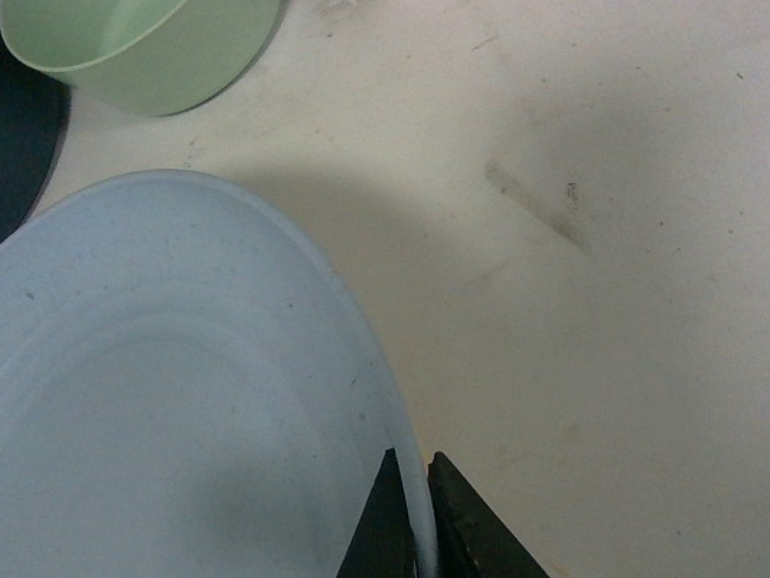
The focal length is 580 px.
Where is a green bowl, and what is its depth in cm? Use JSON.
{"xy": [153, 46], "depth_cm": 19.5}
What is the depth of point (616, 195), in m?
0.161
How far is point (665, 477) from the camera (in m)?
0.139
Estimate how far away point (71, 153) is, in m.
0.258
